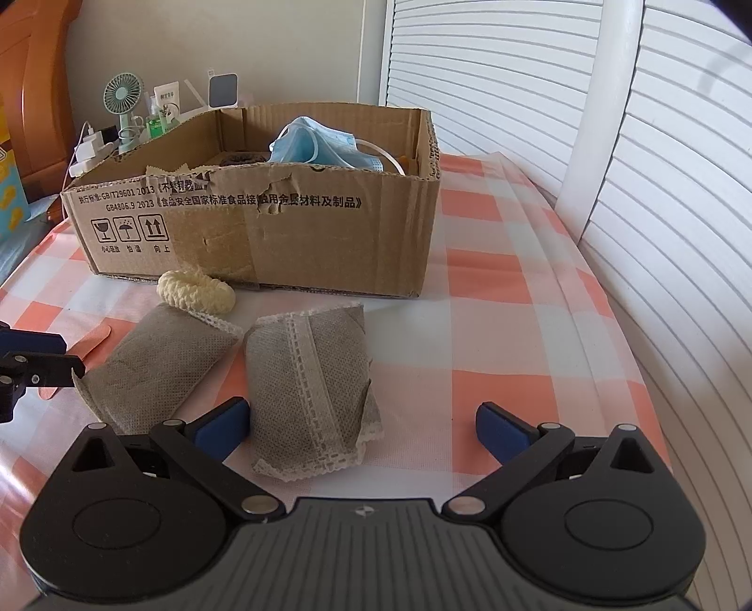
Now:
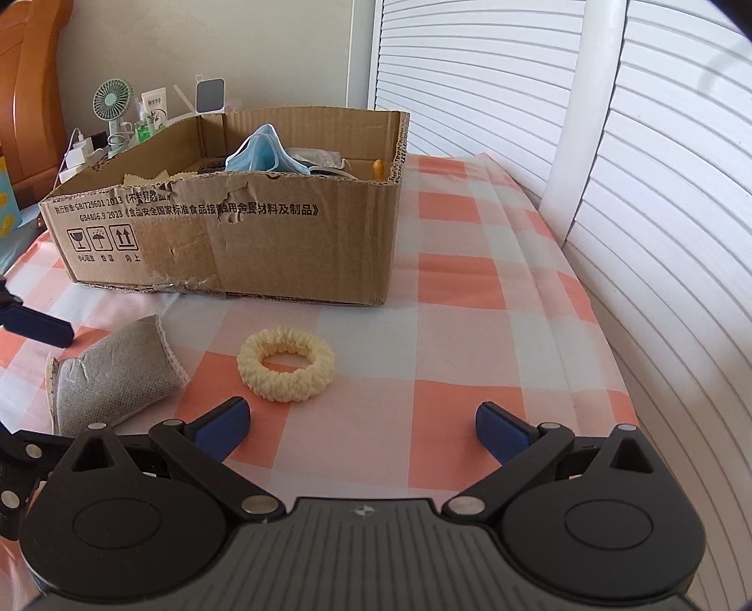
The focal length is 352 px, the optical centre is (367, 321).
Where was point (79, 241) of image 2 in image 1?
[103, 231]
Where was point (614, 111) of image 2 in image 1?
[629, 115]
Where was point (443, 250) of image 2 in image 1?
[469, 246]
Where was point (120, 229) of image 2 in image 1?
[150, 219]
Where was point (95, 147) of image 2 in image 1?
[105, 141]
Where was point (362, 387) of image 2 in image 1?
[402, 376]
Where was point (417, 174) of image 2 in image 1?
hidden
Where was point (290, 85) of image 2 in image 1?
[301, 82]
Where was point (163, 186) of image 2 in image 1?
[200, 176]
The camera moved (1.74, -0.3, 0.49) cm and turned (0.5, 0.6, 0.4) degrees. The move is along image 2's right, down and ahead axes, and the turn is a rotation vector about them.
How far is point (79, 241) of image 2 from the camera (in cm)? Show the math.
Same point in image 1: (103, 231)
Lens distortion: too large to triangulate
Depth ≈ 17.3 cm
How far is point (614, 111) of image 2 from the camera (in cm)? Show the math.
Same point in image 1: (629, 115)
Lens distortion: too large to triangulate
Depth ≈ 20.7 cm
